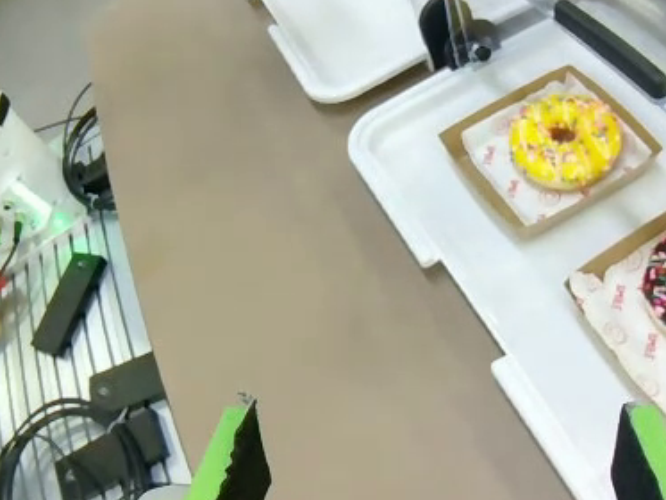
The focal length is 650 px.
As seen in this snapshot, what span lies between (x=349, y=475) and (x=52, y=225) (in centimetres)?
67.5

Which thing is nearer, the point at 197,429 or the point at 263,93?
the point at 197,429

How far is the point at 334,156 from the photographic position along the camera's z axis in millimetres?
617

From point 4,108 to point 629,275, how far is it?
0.834m

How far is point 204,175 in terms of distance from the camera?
66.9 cm

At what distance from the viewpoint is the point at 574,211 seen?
0.486 m

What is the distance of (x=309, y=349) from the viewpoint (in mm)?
516

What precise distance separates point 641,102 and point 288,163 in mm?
341

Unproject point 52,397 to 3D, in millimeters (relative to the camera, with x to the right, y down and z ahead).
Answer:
(-366, 189, 774)

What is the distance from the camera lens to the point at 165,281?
61.0 centimetres

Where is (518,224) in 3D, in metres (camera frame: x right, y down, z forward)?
(0.147, -0.020, 0.498)

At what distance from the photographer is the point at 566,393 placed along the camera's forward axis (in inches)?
16.60

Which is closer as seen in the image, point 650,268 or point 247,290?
point 650,268

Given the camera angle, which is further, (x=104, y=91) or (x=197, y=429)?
(x=104, y=91)

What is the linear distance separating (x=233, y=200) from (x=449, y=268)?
24.2cm

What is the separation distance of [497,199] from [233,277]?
24.4cm

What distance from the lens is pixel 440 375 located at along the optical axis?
18.37 inches

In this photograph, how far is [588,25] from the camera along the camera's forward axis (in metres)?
0.333

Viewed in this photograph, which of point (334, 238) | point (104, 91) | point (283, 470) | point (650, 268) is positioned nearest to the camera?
point (650, 268)

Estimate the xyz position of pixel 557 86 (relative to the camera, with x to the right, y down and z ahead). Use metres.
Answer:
(0.199, -0.147, 0.543)

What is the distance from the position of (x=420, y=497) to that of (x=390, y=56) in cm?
44.3

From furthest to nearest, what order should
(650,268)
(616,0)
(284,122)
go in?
(284,122) → (650,268) → (616,0)

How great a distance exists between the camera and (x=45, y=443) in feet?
2.410
